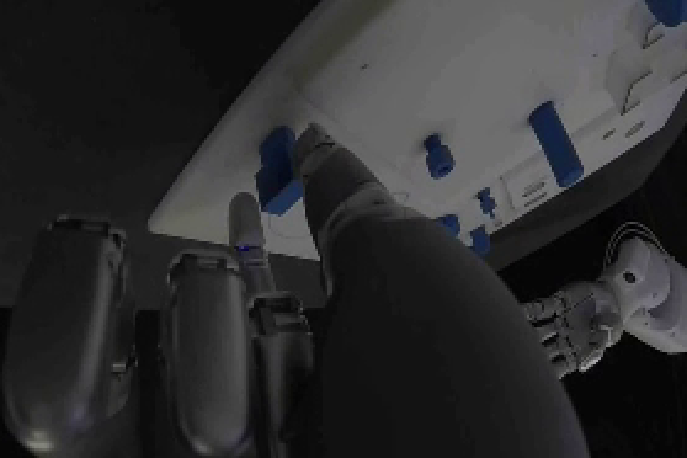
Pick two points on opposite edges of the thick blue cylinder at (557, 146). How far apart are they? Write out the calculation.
Actual size ≈ 3.8 cm
Edges: (540, 108), (573, 182)
Size in pixels = √((573 - 540)² + (182 - 108)²) = 81 px
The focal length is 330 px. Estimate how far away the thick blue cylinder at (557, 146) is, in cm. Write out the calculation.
Distance = focal length × actual size / size in pixels = 330 × 3.8 / 81 = 15.5 cm
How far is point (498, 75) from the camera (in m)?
0.128
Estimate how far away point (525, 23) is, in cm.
10.4
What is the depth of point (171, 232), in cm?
18.6
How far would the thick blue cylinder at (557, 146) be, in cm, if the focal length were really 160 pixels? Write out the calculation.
Distance = focal length × actual size / size in pixels = 160 × 3.8 / 81 = 7.5 cm
